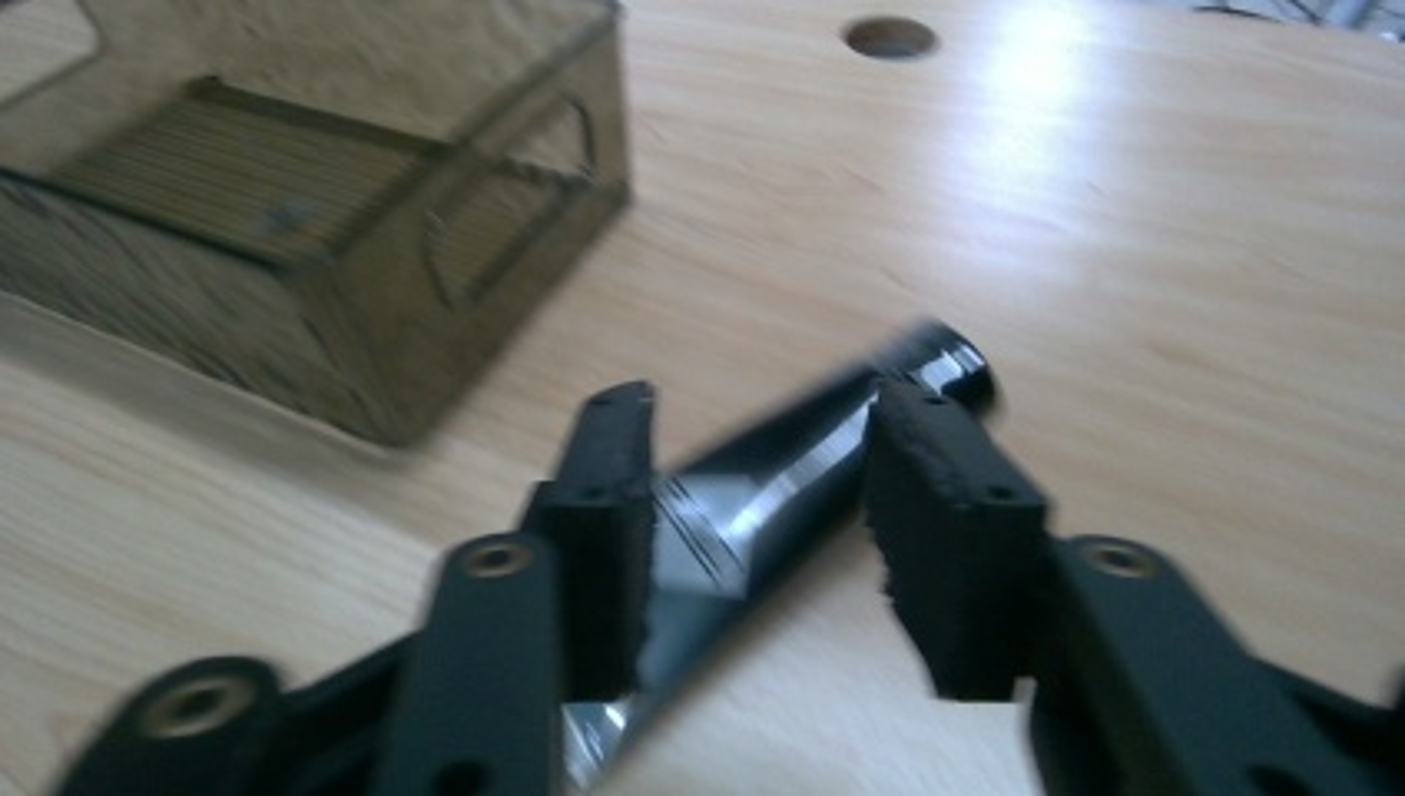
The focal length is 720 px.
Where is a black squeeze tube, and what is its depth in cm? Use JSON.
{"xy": [757, 502], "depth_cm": 18.5}
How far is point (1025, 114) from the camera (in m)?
0.332
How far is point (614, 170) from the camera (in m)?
0.277
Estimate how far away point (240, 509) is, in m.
0.216
